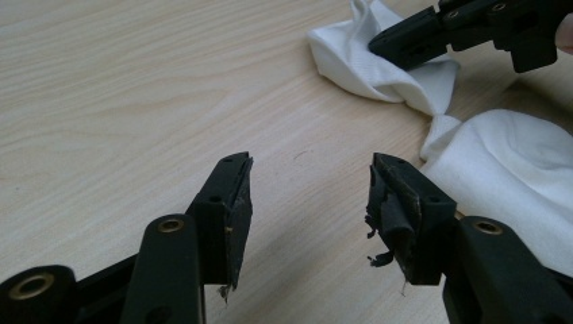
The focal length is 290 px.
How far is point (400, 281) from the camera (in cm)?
12.3
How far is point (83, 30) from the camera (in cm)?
18.4
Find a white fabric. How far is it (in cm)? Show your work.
Position in the image: (362, 73)
Opposite edges: (334, 24), (444, 112)
Span in the image = sqrt((444 - 334)^2 + (112 - 24)^2) = 141 px
Real span ≈ 8.6 cm
Distance from the camera = focal length * real span / span in the image = 290 * 8.6 / 141 = 17.7 cm
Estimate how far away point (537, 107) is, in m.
0.199
